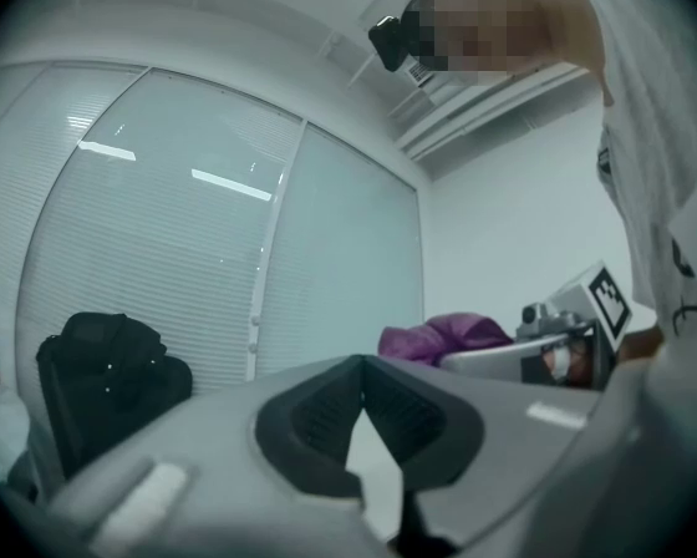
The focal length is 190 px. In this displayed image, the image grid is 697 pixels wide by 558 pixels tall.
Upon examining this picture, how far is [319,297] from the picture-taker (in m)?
0.897

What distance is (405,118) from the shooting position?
5.088 feet

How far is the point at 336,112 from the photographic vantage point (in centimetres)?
112.4

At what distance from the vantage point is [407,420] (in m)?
0.071

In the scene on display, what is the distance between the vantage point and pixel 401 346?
0.439 ft

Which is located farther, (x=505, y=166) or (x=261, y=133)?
(x=505, y=166)

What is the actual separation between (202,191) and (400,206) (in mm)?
1276

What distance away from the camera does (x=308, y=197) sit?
929 mm

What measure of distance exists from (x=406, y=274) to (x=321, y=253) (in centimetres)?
64.2

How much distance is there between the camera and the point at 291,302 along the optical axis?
0.821 m

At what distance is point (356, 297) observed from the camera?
1015 mm

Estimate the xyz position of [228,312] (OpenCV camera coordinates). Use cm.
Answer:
(-47.5, 13.7, 67.2)

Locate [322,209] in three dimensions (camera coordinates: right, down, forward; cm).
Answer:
(-13.9, -37.5, 97.1)

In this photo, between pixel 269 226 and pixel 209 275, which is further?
pixel 269 226

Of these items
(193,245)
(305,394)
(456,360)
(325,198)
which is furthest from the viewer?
(325,198)

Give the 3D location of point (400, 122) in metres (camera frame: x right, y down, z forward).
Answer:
(0.558, -1.672, 1.594)

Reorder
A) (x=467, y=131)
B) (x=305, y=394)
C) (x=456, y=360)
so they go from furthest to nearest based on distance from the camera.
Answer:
1. (x=467, y=131)
2. (x=456, y=360)
3. (x=305, y=394)

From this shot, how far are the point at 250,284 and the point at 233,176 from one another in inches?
20.30

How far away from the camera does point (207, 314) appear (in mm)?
625

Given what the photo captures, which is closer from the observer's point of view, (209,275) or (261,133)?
(209,275)

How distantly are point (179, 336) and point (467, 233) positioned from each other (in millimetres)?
1833

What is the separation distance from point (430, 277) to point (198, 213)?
4.932ft

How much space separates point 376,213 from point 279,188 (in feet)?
2.103
